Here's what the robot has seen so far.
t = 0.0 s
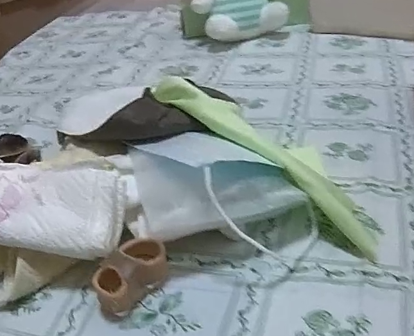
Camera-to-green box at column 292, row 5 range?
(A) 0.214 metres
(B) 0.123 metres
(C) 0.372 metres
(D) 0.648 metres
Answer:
(D)
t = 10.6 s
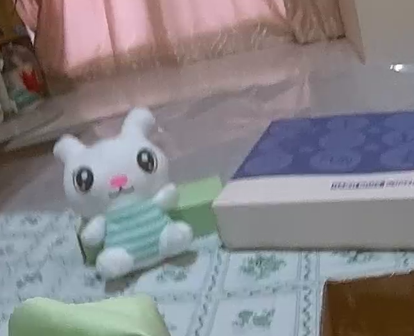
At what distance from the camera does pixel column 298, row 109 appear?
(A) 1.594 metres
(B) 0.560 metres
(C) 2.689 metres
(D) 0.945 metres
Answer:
(D)
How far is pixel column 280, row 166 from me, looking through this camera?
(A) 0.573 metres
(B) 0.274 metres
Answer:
(A)
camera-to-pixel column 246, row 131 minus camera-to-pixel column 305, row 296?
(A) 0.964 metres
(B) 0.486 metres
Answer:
(B)
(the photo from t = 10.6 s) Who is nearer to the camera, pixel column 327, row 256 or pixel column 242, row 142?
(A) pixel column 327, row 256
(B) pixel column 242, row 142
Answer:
(A)
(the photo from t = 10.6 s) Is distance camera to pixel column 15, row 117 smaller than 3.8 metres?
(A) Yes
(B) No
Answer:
(A)
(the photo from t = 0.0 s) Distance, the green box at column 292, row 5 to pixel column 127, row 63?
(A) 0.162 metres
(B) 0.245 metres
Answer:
(B)
